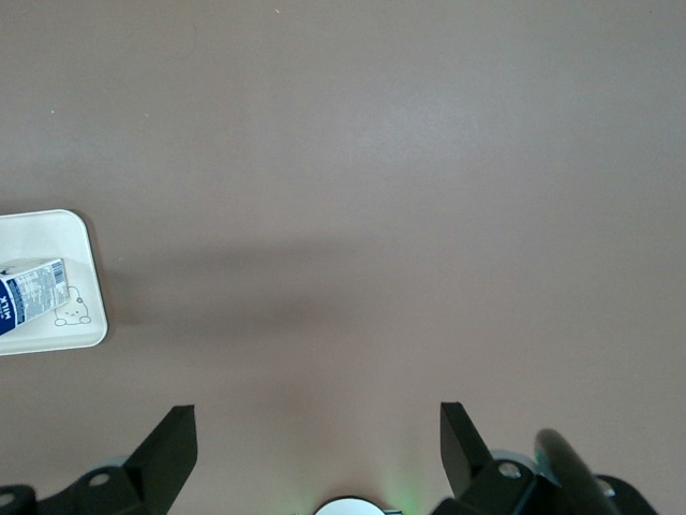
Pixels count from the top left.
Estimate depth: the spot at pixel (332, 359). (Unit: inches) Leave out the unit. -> 26.4
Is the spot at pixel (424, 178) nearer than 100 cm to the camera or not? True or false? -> true
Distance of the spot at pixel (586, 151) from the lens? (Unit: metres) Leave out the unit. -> 0.603
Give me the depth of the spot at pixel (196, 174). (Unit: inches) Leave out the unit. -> 24.3
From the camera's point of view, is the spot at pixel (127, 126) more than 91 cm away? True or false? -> false
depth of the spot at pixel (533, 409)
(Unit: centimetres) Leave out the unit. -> 68.4
